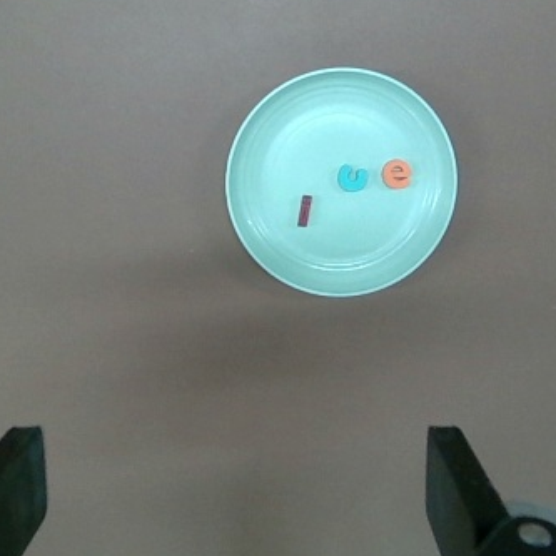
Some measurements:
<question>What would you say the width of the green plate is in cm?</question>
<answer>19.6 cm</answer>
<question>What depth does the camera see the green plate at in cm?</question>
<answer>57.8 cm</answer>
